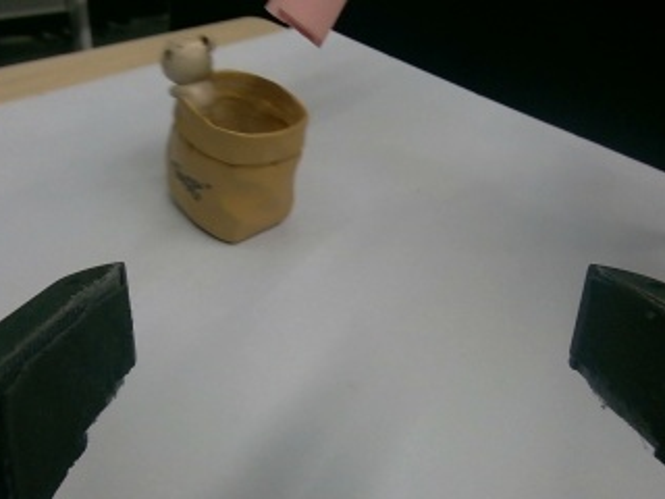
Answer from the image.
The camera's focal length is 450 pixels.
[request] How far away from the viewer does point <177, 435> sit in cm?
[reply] 18.9
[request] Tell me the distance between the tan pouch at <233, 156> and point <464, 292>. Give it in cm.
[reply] 16.9
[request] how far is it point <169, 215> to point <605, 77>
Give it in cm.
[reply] 81.8
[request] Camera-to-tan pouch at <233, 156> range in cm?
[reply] 23.4
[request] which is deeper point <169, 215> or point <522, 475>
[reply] point <169, 215>
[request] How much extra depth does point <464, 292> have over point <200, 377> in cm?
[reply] 8.7
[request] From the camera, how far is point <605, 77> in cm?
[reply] 79.6
